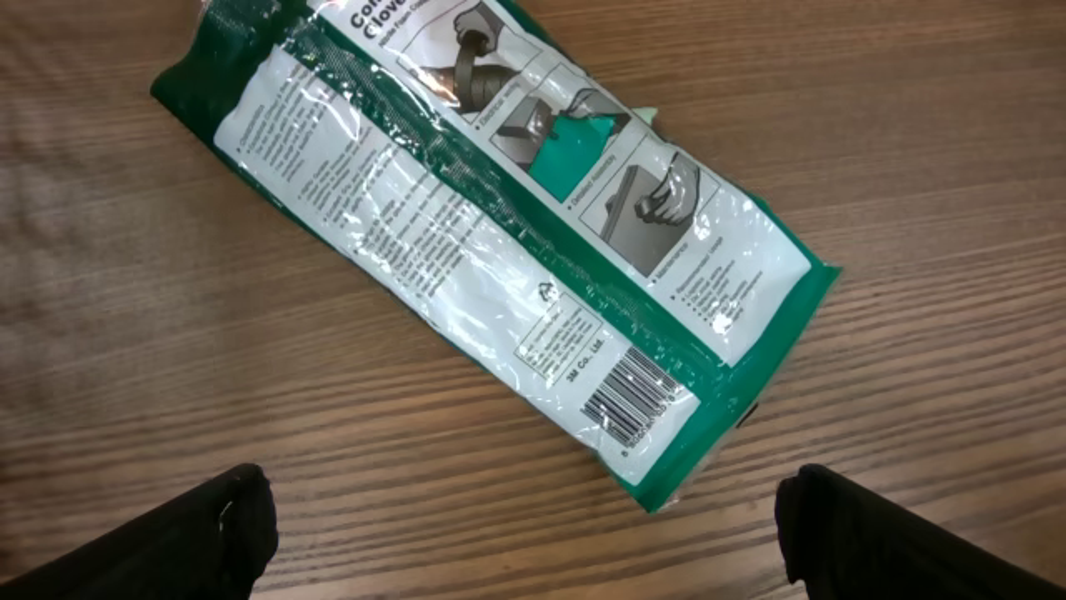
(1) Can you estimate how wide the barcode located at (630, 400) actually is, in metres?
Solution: 0.036 metres
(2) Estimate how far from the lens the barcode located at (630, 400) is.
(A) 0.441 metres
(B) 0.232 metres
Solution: (B)
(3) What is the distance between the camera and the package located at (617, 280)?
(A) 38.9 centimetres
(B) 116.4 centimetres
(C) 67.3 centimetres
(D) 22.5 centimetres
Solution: (D)
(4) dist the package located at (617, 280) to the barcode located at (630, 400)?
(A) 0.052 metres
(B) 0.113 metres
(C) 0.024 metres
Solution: (A)
